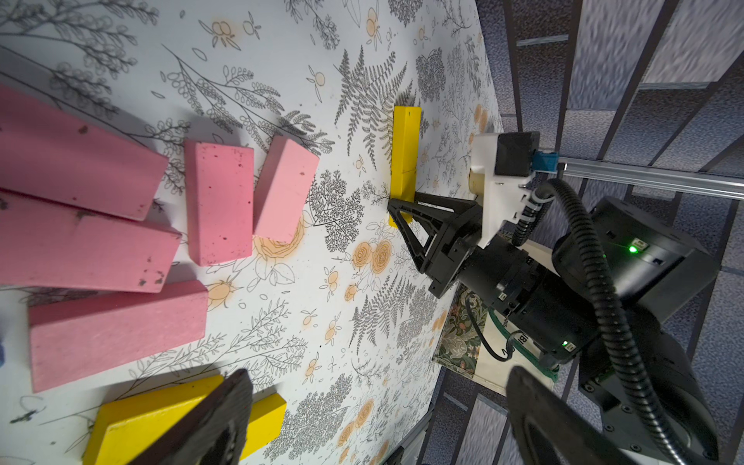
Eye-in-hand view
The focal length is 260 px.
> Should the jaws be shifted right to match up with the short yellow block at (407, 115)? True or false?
true
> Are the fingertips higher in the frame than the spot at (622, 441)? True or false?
true
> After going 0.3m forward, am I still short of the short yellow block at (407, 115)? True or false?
false
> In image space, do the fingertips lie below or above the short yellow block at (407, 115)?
below
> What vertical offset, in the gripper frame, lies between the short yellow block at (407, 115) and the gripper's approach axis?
0.067m up
